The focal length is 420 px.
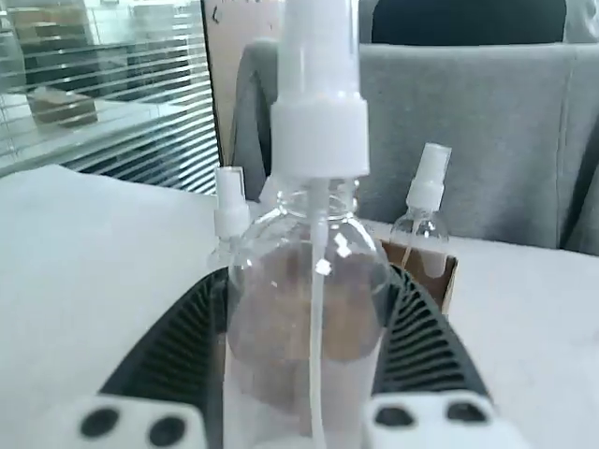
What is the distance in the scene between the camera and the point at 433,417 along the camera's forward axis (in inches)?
2.87

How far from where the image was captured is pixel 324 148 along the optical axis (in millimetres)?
97

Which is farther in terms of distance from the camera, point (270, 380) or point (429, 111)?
point (429, 111)

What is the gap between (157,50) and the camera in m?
1.033

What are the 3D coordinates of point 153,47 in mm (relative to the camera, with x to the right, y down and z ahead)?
(-373, -426, 1016)

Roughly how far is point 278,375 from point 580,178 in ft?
1.358

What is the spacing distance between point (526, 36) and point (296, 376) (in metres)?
0.695

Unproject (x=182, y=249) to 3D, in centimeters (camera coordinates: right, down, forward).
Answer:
(-14.8, 2.9, 49.6)

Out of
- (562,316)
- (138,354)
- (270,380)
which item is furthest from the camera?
(562,316)

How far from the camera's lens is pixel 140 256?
1.586ft

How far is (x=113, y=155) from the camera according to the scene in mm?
960

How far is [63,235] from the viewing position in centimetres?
53.1

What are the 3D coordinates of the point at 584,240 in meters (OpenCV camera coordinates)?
(0.285, 0.017, 0.437)

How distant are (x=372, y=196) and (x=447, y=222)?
91 millimetres

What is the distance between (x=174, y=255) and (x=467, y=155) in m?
0.336

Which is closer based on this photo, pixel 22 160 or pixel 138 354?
pixel 138 354

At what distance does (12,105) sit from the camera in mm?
754

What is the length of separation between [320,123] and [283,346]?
0.060 m

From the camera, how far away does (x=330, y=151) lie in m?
0.097

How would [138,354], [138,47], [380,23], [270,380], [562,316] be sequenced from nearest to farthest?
1. [138,354]
2. [270,380]
3. [562,316]
4. [380,23]
5. [138,47]

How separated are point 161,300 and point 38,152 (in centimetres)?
58.2

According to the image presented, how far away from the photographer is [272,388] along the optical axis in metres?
0.120

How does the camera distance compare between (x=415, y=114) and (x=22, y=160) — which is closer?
(x=415, y=114)
